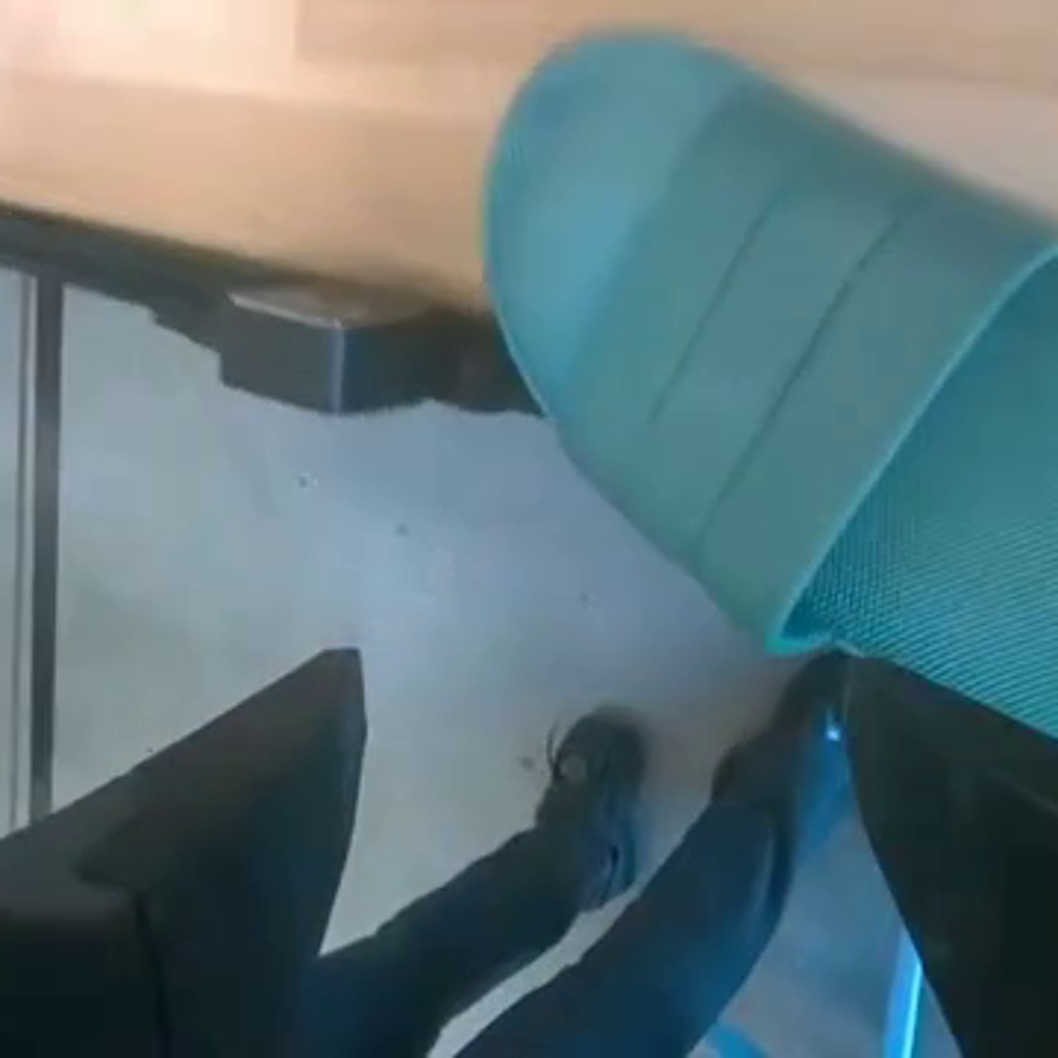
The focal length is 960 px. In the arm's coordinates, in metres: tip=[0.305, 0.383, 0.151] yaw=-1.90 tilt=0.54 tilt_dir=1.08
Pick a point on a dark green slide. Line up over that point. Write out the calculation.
Dark green slide: at (950, 471)
Spot straight below the gripper: (838, 501)
Offset right in the picture: about 0.018 m
Offset up in the picture: about 0.006 m
Picture right, in the arm's axes = (cos(yaw), sin(yaw)) = (cos(-1.90), sin(-1.90)) = (-0.323, -0.946)
Picture up, in the arm's axes = (-sin(yaw), cos(yaw)) = (0.946, -0.323)
Move = offset right * picture right + offset up * picture up = 0.018 * (-0.323, -0.946) + 0.006 * (0.946, -0.323) = (0.000, -0.019) m
New position = tip + move = (0.305, 0.383) + (0.000, -0.019) = (0.305, 0.364) m
Length of the move = sqrt(0.000^2 + (-0.019)^2) = 0.019 m
Lined up already (within 0.02 m)? 0.019 < 0.02, so yes
